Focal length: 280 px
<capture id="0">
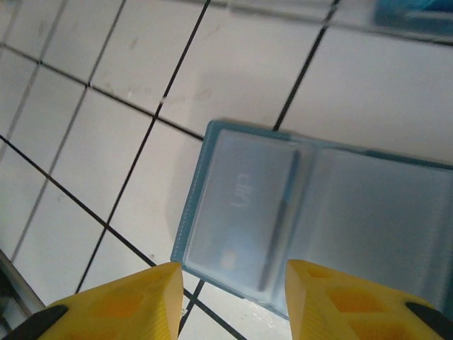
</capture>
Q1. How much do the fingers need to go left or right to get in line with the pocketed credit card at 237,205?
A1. Right: 0.5 centimetres.

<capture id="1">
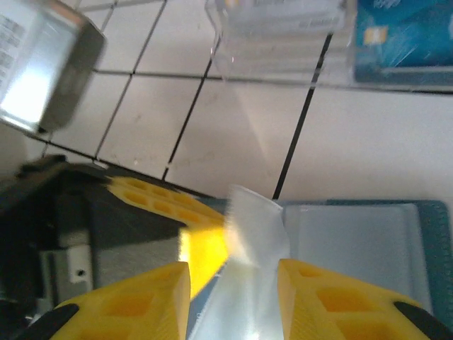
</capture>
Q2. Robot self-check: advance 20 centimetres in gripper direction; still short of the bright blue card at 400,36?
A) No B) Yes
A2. A

